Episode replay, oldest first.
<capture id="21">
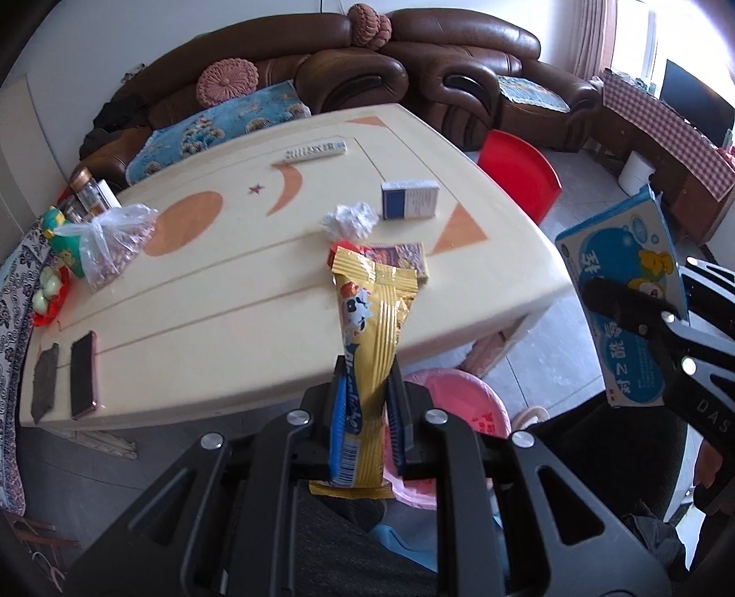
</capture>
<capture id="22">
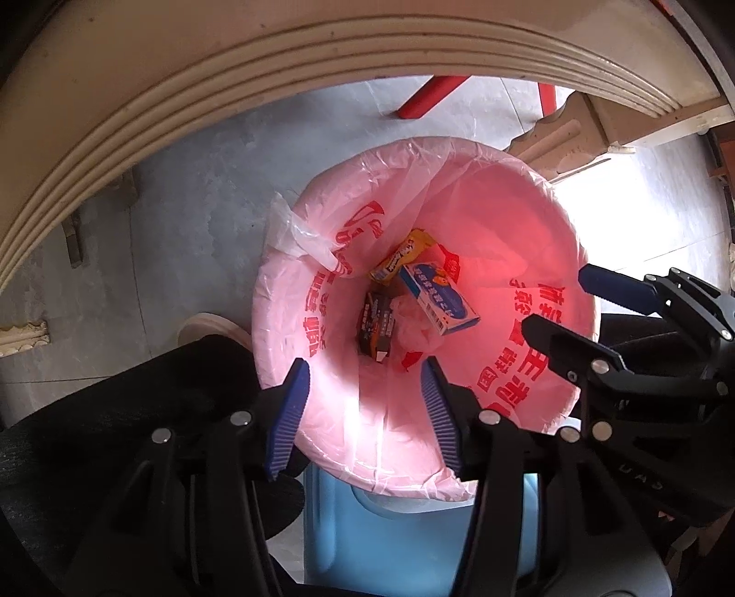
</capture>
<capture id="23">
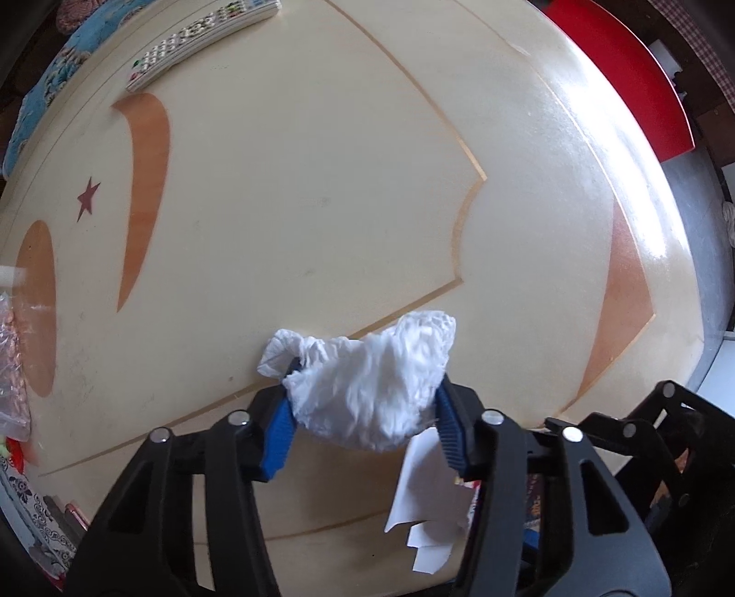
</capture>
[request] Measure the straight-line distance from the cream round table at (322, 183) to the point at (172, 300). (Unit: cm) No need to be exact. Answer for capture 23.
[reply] 10
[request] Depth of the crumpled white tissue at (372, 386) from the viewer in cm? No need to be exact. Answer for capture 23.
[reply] 9
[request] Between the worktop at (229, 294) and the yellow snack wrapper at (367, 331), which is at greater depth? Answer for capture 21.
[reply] worktop
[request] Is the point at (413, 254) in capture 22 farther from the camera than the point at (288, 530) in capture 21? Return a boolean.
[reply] true
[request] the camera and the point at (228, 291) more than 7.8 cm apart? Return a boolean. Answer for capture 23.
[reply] true
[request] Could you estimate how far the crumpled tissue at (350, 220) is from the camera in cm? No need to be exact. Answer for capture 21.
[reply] 39
